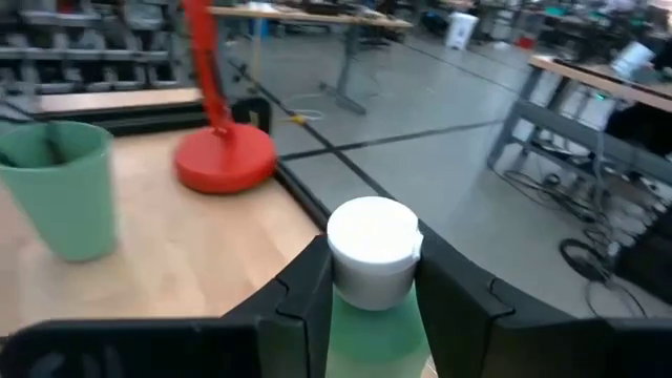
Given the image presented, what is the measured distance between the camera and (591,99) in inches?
100.76

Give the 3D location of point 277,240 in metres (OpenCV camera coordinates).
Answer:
(-0.073, 0.061, 0.418)

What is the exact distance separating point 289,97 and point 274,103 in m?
0.210

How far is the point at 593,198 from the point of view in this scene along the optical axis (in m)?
2.353

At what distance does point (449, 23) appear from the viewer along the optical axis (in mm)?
5429

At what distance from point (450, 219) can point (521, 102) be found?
109.6 cm

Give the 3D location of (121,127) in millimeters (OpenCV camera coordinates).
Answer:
(-339, -100, 529)

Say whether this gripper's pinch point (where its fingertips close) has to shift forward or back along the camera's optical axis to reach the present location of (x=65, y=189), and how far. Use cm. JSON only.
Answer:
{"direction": "forward", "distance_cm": 17.7}

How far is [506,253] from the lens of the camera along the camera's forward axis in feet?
5.885

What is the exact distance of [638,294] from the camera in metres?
1.731

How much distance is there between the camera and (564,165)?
230.7 cm

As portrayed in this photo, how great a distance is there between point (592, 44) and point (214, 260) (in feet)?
8.905

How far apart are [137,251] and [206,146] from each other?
184mm

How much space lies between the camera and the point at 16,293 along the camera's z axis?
1.002 feet

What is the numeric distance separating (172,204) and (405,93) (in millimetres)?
3452

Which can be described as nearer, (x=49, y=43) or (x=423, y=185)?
(x=49, y=43)

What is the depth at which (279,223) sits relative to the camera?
443 mm

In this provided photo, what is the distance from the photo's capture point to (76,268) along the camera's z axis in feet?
1.103

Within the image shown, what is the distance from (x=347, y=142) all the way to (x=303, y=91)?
3.103 ft

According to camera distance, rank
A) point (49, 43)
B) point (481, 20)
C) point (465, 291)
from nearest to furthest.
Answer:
point (465, 291) < point (49, 43) < point (481, 20)

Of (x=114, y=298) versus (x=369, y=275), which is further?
(x=114, y=298)

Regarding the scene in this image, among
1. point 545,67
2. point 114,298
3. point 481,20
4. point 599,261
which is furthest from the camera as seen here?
point 481,20

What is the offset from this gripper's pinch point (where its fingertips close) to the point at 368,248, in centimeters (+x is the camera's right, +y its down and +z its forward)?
(-0.2, -0.3, -1.9)

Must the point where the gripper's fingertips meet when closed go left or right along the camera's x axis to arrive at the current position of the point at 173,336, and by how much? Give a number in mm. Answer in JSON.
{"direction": "left", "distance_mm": 27}

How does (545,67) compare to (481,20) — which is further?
(481,20)

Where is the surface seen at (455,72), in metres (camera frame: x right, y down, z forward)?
(1.626, -1.633, 4.670)

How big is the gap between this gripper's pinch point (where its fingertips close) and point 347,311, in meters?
0.022
